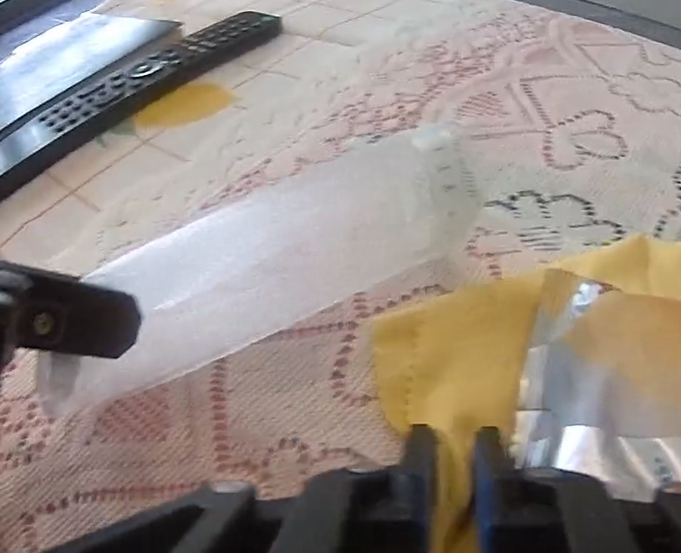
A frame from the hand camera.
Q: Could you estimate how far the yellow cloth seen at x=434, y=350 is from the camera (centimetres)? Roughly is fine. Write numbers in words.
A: Eighteen centimetres.
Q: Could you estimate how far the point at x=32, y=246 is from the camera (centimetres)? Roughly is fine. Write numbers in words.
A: Twenty-six centimetres.
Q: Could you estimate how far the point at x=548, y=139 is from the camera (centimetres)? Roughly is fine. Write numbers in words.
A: Twenty-seven centimetres.
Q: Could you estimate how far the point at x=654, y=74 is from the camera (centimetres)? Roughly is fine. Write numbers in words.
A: Thirty-one centimetres.
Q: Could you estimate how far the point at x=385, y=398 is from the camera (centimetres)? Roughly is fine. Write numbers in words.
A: Eighteen centimetres.
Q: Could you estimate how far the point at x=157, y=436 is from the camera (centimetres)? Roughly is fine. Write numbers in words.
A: Eighteen centimetres.
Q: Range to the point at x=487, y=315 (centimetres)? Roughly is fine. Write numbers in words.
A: Eighteen centimetres.
